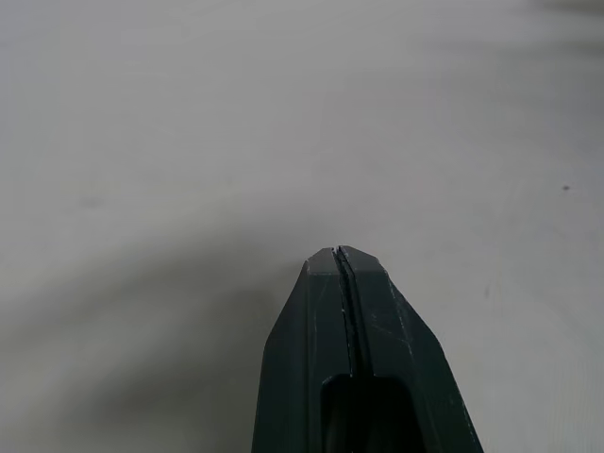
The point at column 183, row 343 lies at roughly 0.09m from the camera.
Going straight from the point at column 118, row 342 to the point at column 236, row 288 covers 0.03m.
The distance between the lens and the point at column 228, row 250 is 0.11m.
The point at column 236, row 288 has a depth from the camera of 0.10m.
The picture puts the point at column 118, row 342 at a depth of 0.09m.
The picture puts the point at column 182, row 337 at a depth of 0.09m.
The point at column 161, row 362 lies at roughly 0.09m from the camera.
